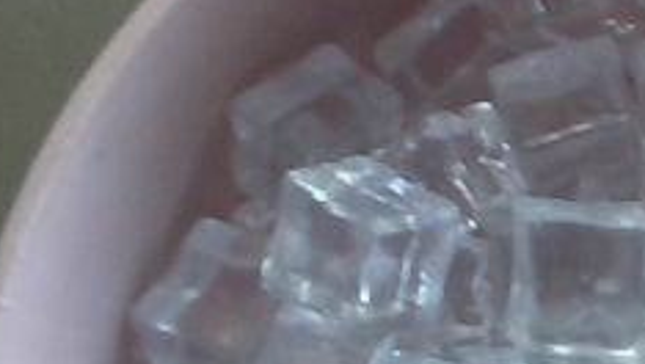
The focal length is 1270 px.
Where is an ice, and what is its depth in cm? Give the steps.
Pixel: (199, 318)
Edge pixels: (156, 284), (264, 333)
Apparent size = √((264 - 156)² + (333 - 284)²) = 119 px
Real size ≈ 2.1 cm
Depth = focal length · real size / apparent size = 1270 · 2.1 / 119 = 22.4 cm
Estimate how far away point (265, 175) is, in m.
0.223
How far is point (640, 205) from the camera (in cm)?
21.3
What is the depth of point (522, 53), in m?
0.223
